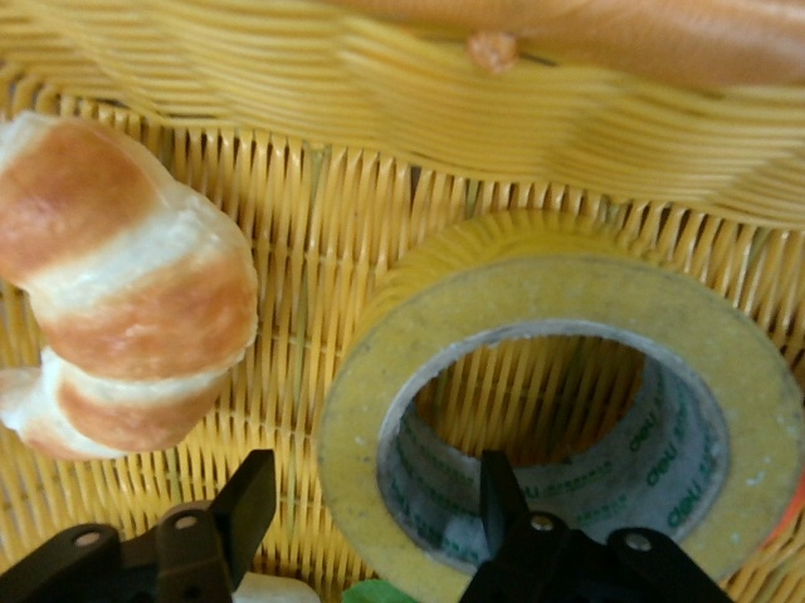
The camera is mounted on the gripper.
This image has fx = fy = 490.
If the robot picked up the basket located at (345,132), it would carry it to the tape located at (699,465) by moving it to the right in the frame.
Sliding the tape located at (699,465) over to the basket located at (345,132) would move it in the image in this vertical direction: up.
